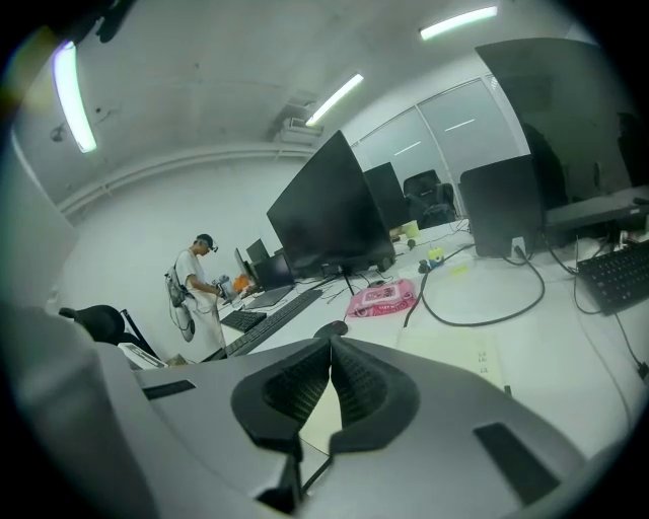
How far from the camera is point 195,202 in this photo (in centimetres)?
205.7

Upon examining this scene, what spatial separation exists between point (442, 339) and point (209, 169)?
3603mm

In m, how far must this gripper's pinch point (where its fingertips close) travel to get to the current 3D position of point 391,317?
0.277

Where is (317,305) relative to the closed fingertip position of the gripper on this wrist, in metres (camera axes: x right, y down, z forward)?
(-0.023, 0.113, 0.437)

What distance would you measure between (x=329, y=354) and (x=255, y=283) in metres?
1.615

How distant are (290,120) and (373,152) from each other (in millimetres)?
1817

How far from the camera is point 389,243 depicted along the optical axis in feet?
1.294

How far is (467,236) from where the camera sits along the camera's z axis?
0.526 metres

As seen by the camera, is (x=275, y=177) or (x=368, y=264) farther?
(x=275, y=177)

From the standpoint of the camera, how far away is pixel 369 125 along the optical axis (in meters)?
2.452

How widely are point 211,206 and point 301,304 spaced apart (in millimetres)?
2760

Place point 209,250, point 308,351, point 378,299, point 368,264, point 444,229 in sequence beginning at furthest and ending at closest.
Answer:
point 209,250 → point 444,229 → point 368,264 → point 378,299 → point 308,351

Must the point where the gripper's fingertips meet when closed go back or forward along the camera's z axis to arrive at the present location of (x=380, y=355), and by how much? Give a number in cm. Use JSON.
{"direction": "back", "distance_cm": 3.4}

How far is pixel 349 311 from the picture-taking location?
1.302 ft

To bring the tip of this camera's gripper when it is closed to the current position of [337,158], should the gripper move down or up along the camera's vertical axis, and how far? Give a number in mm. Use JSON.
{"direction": "up", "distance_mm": 333}

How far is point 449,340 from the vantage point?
7.85 inches

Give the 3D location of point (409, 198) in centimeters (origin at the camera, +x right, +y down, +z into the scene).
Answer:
(75.4, -56.1, 124.7)

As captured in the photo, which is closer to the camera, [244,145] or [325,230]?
[325,230]

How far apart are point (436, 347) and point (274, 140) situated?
4258 mm

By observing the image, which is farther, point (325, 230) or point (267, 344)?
point (325, 230)

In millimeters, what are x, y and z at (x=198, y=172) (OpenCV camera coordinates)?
(-2315, -1576, 2084)

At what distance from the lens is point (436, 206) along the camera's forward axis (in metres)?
1.107

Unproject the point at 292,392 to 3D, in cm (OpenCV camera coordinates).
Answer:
(-1.7, 6.8, 6.3)

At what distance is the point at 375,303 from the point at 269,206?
3.154m

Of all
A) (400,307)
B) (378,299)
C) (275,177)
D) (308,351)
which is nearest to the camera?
(308,351)

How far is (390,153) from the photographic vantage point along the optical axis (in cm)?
246.8

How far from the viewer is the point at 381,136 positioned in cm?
242.2
